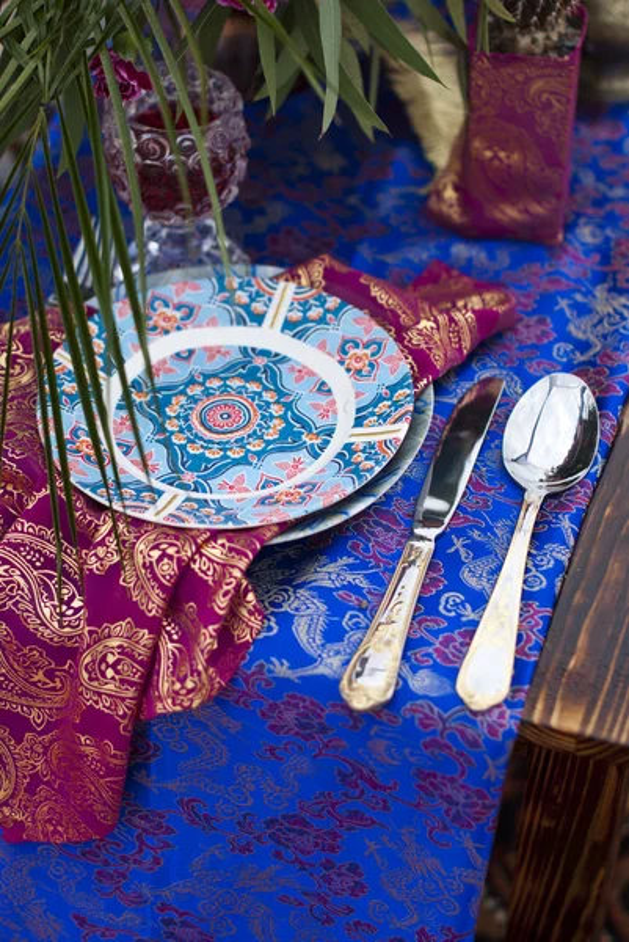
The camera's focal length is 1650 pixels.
camera to the silver knife at (419, 547) distance pls
Measure in cm. Roughly is fine.
=> Close to 76 cm.
Quick one: depth of the silver spoon at (541, 471)? Measure in cm. Roughly is fine.
=> About 80 cm.
